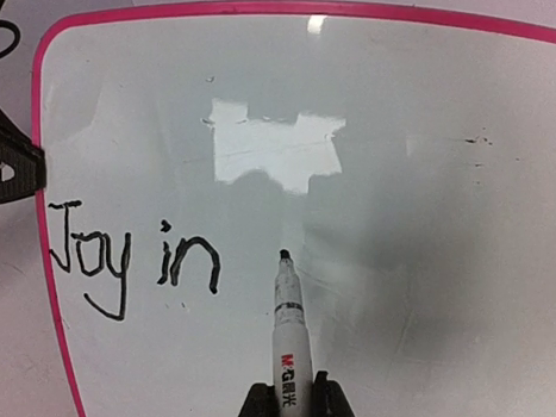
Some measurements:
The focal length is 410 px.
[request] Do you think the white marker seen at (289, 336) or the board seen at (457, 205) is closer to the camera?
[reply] The white marker is the nearer one.
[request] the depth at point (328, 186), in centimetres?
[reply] Depth: 16.1 centimetres.
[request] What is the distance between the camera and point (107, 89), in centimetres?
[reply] Somewhere near 16.9 centimetres.
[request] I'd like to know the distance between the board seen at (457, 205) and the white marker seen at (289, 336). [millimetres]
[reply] Straight line: 90 millimetres.
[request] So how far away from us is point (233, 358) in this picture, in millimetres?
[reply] Roughly 191 millimetres from the viewpoint.
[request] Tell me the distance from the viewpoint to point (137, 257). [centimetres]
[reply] Estimated at 18.8 centimetres.
